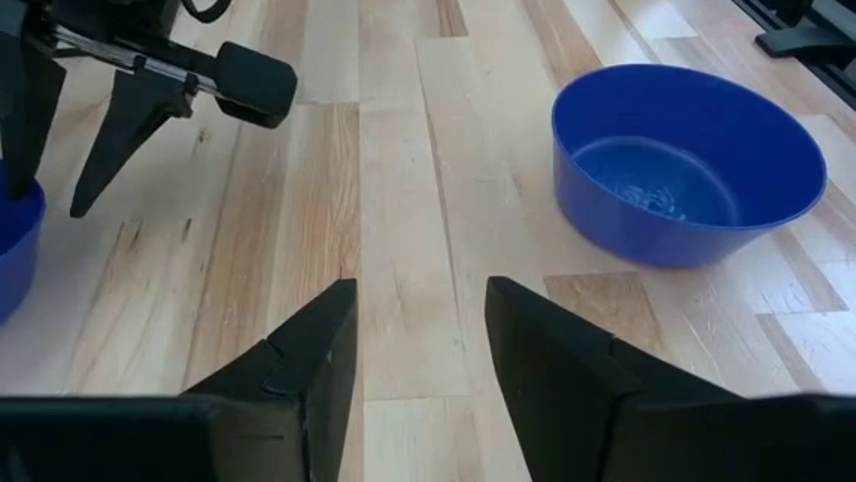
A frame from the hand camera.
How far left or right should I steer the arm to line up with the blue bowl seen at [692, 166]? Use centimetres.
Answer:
right by 17.3
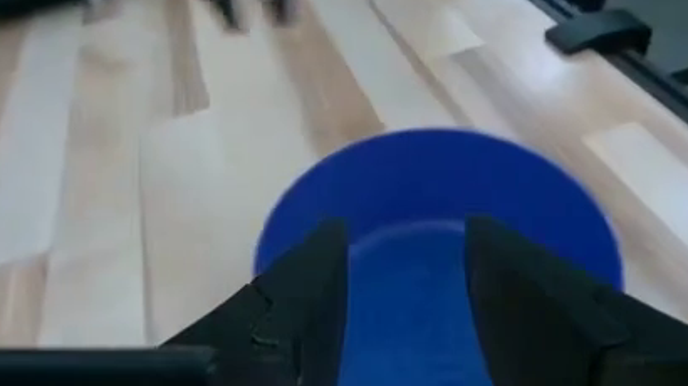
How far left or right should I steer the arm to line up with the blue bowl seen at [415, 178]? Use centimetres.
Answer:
right by 1.3
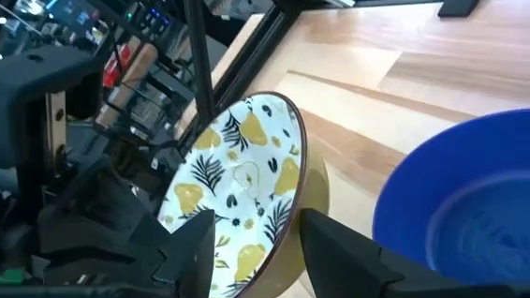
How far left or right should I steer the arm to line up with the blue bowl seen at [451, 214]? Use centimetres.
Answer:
right by 12.9
